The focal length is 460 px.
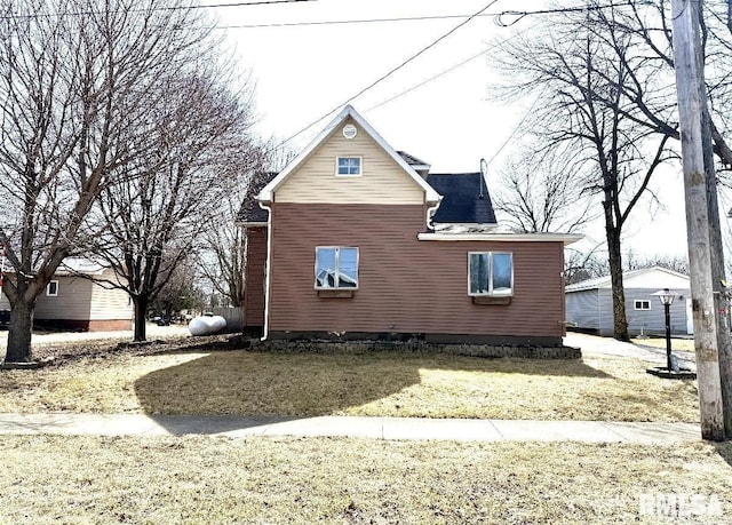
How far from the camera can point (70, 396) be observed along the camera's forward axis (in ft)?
25.2

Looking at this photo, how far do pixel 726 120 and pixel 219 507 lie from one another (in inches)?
660

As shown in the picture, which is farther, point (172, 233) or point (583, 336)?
point (583, 336)

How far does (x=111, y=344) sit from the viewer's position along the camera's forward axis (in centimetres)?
1662

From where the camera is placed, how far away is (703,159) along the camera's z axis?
20.7 feet

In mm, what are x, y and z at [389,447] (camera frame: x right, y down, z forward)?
(267, 2107, 5277)

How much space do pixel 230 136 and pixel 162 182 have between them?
8.45 ft

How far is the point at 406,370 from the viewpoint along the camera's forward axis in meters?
9.99

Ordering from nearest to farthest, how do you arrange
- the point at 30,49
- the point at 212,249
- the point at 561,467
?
the point at 561,467 → the point at 30,49 → the point at 212,249

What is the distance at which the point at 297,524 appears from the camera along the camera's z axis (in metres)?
3.39

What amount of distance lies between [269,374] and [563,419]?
5520 mm

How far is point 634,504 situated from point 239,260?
1996 cm

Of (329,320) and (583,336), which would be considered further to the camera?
(583,336)

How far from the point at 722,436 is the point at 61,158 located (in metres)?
12.5

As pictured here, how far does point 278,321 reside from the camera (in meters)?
13.1

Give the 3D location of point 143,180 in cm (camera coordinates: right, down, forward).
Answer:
(-590, -218, 1230)

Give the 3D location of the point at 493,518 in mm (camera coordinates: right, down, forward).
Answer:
(974, 1957, 3545)

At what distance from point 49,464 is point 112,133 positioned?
8.11m

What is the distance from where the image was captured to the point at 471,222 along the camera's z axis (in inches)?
760

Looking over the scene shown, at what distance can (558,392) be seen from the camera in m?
8.32

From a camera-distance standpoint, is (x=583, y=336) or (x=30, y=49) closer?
(x=30, y=49)

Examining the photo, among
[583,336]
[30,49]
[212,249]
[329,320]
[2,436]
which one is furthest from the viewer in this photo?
[583,336]

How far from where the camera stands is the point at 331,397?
25.4 ft
